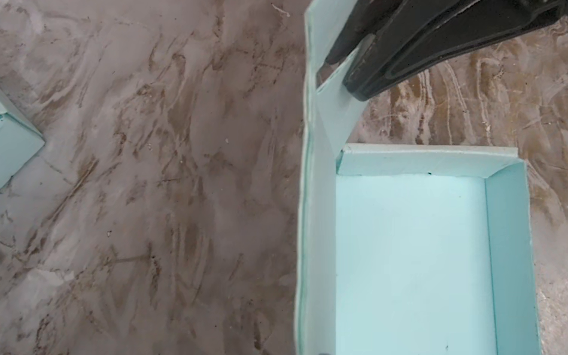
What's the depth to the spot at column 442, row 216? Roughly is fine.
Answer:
26 centimetres
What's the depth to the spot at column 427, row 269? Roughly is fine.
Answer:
26 centimetres
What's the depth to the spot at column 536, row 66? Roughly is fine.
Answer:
28 centimetres
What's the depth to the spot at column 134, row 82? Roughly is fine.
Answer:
33 centimetres
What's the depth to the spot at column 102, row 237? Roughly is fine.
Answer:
30 centimetres
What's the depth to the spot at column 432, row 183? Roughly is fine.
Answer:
26 centimetres
